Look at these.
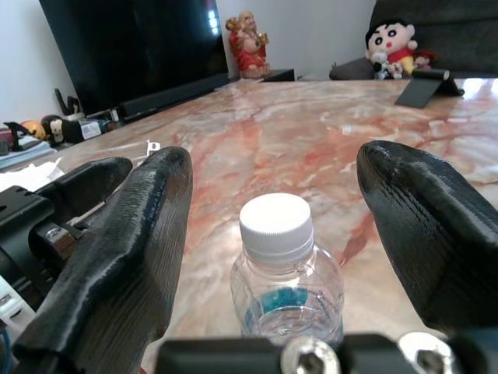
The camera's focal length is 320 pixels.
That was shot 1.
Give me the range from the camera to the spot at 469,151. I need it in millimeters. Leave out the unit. 437
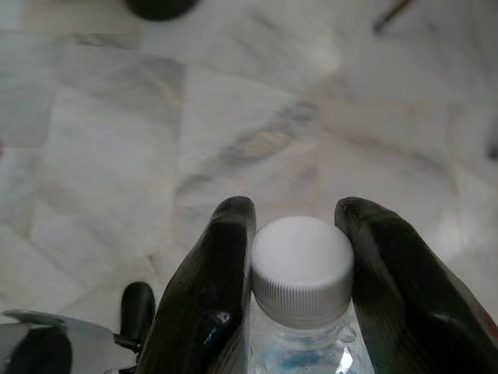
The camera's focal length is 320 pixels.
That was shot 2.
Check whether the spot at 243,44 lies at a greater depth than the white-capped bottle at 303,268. Yes
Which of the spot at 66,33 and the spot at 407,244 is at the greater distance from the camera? spot at 66,33
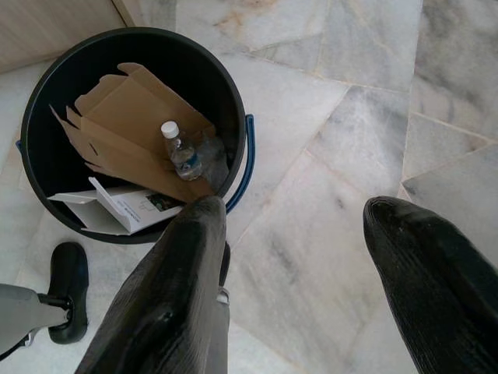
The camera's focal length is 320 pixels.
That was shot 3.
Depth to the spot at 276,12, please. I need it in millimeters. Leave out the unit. 751
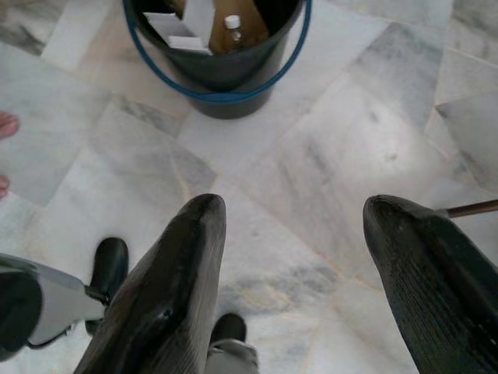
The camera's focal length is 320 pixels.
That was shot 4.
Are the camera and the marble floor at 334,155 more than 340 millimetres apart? Yes
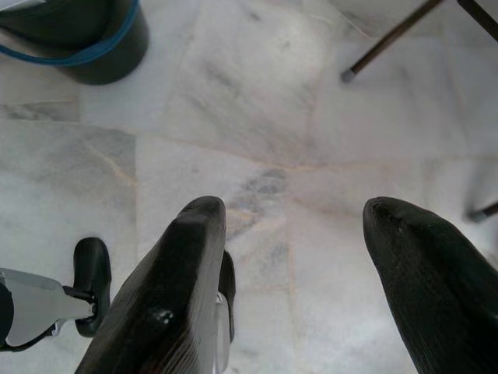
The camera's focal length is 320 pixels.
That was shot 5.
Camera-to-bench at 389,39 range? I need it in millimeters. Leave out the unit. 680
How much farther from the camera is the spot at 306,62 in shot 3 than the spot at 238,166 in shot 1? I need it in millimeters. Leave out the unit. 231
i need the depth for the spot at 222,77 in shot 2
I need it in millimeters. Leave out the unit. 818
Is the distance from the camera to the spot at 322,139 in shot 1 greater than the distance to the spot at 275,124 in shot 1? No
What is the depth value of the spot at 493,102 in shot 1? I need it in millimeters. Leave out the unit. 590
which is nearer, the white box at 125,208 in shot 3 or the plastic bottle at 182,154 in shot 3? white box
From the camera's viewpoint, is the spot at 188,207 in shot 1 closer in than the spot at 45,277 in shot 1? Yes
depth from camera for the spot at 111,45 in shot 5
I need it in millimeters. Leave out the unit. 580
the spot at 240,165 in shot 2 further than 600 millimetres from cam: Yes
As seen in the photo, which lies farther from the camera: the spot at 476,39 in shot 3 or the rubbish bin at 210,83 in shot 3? spot at 476,39 in shot 3
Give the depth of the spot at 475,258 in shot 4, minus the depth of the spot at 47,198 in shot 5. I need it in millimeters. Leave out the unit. -633
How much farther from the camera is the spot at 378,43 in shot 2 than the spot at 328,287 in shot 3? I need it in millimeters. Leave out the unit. 157
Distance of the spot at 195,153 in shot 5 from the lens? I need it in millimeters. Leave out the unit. 710
